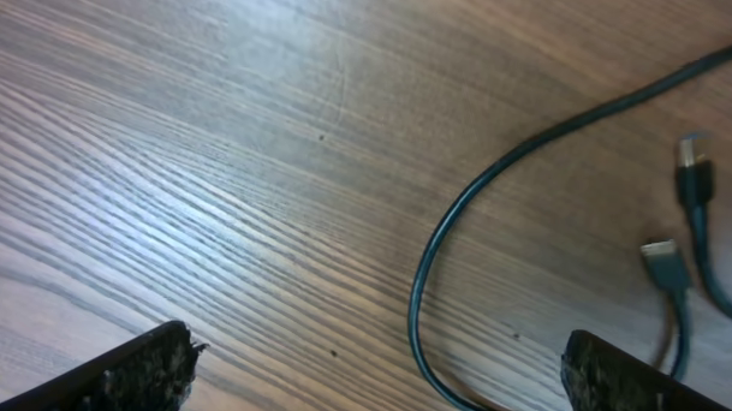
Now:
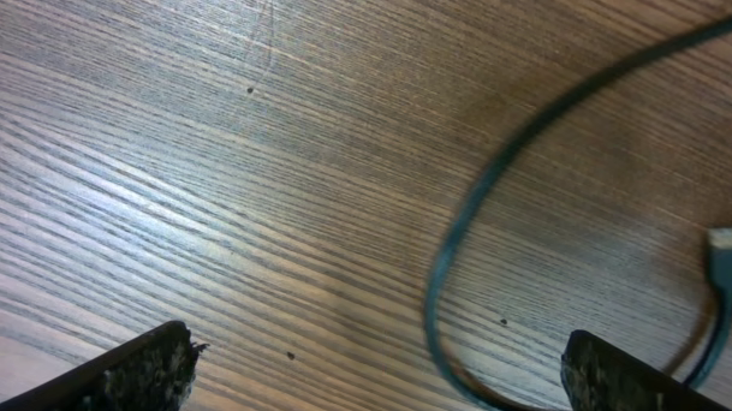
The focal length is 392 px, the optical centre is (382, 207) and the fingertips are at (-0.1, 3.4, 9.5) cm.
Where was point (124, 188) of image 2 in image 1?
[216, 207]
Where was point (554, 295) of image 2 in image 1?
[558, 315]
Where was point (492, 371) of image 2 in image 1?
[504, 380]
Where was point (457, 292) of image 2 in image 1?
[475, 307]
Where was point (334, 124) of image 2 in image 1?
[384, 167]
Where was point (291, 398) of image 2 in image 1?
[330, 391]
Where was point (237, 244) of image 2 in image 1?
[299, 257]
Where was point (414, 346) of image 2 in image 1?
[438, 352]
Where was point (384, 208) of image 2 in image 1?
[419, 234]
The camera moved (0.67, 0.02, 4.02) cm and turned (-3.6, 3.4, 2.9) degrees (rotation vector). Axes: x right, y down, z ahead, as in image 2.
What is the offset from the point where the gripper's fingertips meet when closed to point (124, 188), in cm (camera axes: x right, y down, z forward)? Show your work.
Match in image 1: (216, 207)
Lens distortion: small
Without the rotation = (216, 207) rotated by (3.6, -3.4, -2.9) degrees = (187, 191)
Parallax in x = 187 − 124 = 63 px
Pixels from centre = 187 − 382 = -195 px
Depth = (focal length × move right − pixels from centre × move ahead) / parallax = (392 × 0.67 − (-195) × 4.02) / 63 = (262.64 − (-783.9)) / 63 = 1046.54 / 63 = 16.6 cm
Right of the camera ≈ -11.1 cm
Down from the camera ≈ -0.9 cm
Offset = (right, down, depth) − fingertips = (-11.1, -0.9, 16.6) − (-0.1, 3.4, 9.5) = (-11.0, -4.3, 7.1) cm
Would the fingertips close on that exact spot? no
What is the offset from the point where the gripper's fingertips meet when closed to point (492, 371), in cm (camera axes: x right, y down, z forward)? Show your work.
Match in image 1: (504, 380)
Lens distortion: small
Without the rotation = (504, 380) rotated by (3.6, -3.4, -2.9) degrees = (484, 343)
Parallax in y = 343 − 371 = -28 px
Pixels from centre = 343 − 207 = 136 px
Depth = (focal length × move down − pixels from centre × move ahead) / parallax = (392 × 0.02 − 136 × 4.02) / (-28) = (7.84 − 546.72) / (-28) = -538.88 / (-28) = 19.2 cm
Right of the camera = (x − centre x) × depth / focal length = (492 − 382) × 19.2 / 392 = 5.4 cm
Down from the camera = (y − centre y) × depth / focal length = (371 − 207) × 19.2 / 392 = 8.0 cm
Offset = (right, down, depth) − fingertips = (5.4, 8.0, 19.2) − (-0.1, 3.4, 9.5) = (5.5, 4.6, 9.7) cm
Would the fingertips close on that exact spot? no
